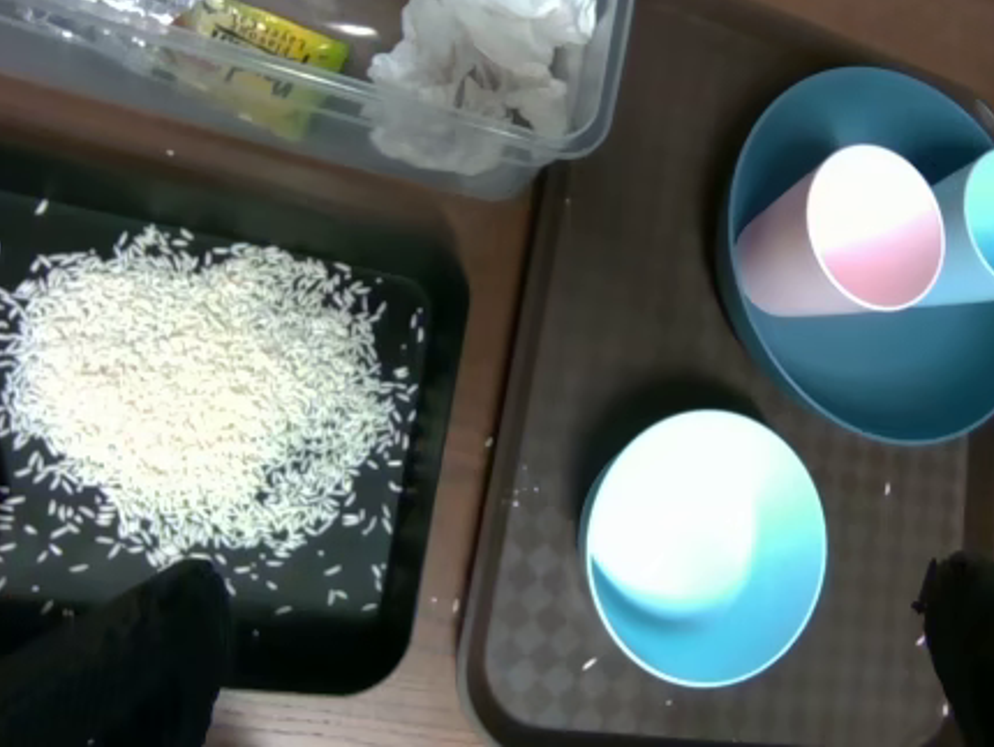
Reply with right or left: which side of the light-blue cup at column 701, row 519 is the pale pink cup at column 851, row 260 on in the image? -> Right.
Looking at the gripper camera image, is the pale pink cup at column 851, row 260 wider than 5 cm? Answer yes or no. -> Yes.
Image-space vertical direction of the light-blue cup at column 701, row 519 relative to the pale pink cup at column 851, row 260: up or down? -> Down.
